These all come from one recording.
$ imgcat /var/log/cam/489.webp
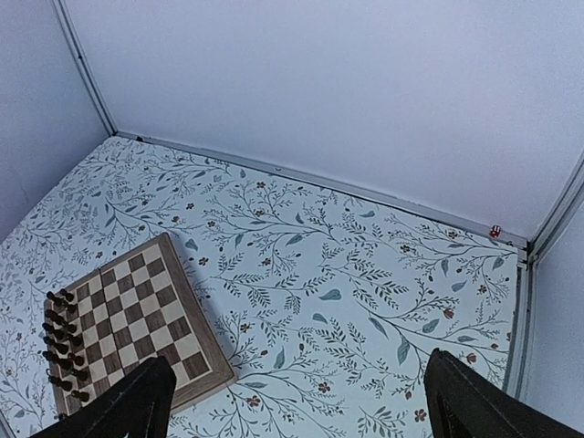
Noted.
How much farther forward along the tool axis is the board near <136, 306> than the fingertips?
26.1 centimetres
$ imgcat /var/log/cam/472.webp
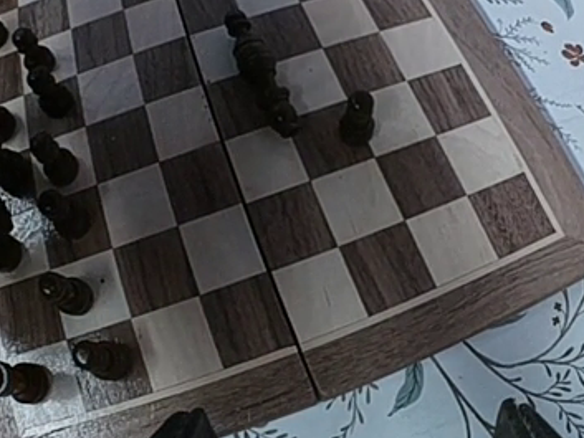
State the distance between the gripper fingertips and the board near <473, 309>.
13.1 centimetres
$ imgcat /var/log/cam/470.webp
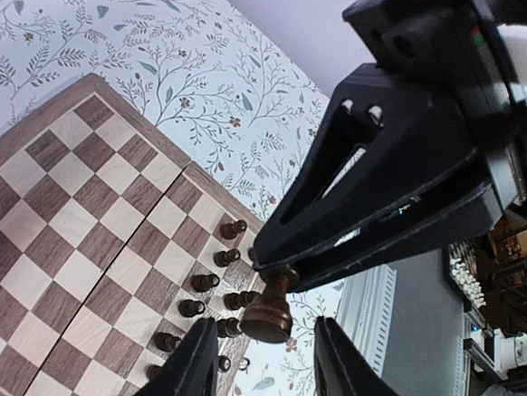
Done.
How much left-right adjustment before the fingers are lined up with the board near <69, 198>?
15.8 centimetres left
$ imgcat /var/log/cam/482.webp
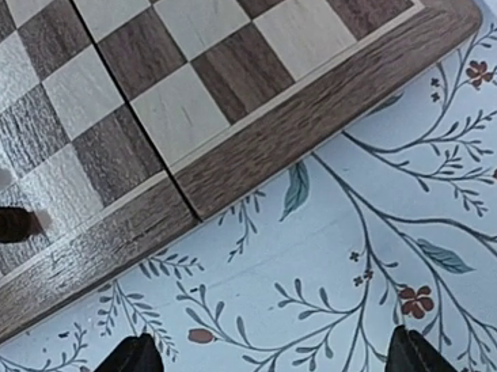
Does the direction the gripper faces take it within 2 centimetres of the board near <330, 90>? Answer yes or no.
No
